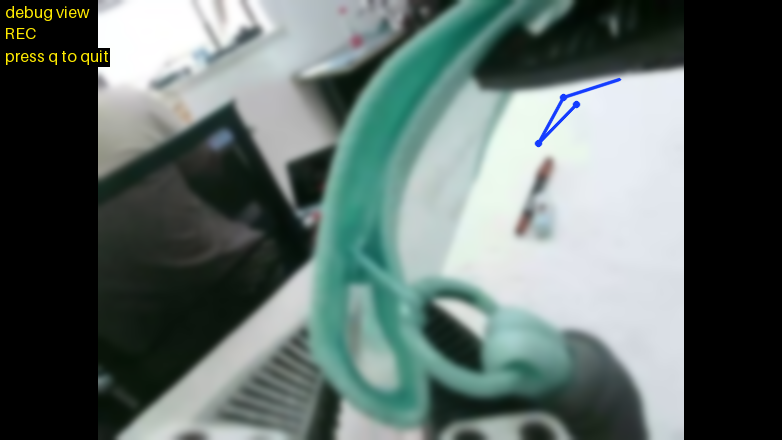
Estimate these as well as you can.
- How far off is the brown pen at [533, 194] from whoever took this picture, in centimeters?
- 51.1 cm.
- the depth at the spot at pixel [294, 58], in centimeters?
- 292.3 cm.
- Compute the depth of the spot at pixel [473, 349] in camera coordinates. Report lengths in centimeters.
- 9.6 cm.
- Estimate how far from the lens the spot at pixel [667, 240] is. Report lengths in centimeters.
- 37.2 cm.
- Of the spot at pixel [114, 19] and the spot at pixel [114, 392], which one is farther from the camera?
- The spot at pixel [114, 19].
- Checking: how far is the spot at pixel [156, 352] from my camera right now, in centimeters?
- 80.2 cm.
